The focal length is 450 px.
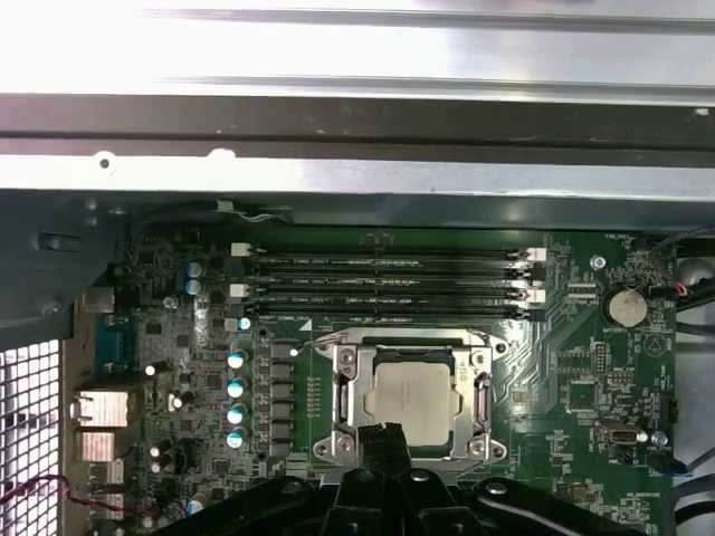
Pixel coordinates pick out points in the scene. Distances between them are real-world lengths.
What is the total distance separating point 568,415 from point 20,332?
10.23 inches

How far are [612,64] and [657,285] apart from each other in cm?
13.3

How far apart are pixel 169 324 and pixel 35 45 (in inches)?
7.25

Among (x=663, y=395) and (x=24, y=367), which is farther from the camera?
(x=663, y=395)

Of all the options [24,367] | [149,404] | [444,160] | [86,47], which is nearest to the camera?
[444,160]

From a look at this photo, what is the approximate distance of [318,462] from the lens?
0.235 meters

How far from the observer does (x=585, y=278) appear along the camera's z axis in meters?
0.236

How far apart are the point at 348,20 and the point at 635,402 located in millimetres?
269

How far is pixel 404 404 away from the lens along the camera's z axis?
8.94 inches

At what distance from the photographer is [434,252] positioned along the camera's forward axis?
23.4cm

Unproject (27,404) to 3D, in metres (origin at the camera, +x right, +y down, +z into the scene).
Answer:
(-0.133, 0.054, 0.178)

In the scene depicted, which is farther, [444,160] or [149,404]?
[149,404]

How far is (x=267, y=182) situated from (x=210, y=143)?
1.3cm

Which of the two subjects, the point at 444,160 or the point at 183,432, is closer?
the point at 444,160

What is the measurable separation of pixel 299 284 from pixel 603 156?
0.169m

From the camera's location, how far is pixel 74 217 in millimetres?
160

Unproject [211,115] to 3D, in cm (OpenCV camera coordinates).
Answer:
(-2.8, -3.0, 8.5)

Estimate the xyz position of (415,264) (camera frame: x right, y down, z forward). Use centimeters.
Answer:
(3.1, -0.4, 23.4)

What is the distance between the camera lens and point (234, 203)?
19.6 cm

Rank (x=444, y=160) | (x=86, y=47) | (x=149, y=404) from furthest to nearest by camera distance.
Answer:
(x=86, y=47), (x=149, y=404), (x=444, y=160)

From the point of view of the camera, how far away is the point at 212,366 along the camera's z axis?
23.5cm

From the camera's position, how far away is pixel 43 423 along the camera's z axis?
187 mm

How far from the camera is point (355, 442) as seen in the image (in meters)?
0.227
